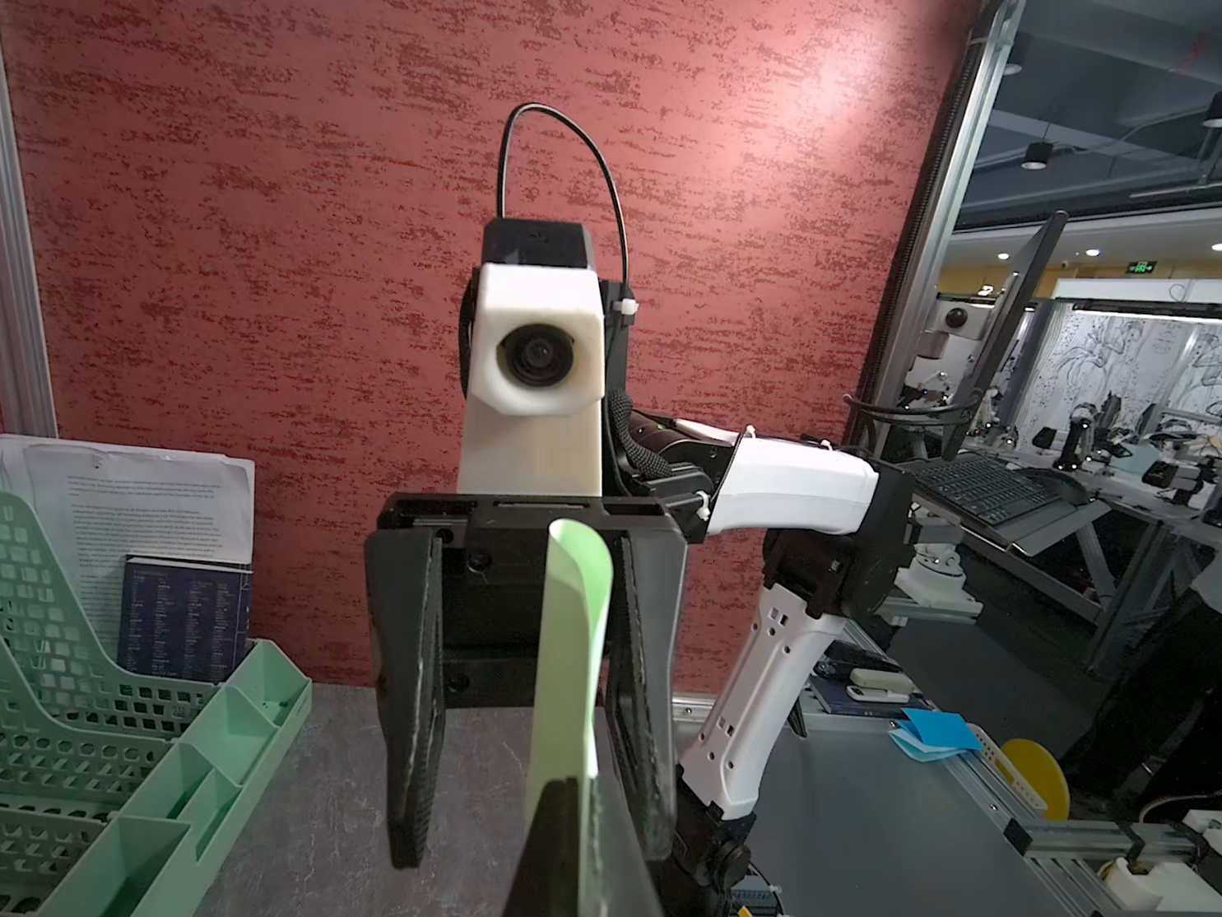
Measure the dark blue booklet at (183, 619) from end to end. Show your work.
True size ≈ 13.0 cm
Edges: (179, 678), (189, 559)
Size in the image = √((189 - 179)² + (678 - 559)²) = 119 px
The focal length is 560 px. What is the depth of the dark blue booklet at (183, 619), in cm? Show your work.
Distance = focal length × true size / size in the image = 560 × 13.0 / 119 = 61.2 cm
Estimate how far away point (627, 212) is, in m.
0.65
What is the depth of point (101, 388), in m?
0.65
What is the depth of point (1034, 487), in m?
0.79
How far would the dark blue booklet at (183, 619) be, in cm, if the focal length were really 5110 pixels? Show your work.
Distance = focal length × true size / size in the image = 5110 × 13.0 / 119 = 558.2 cm
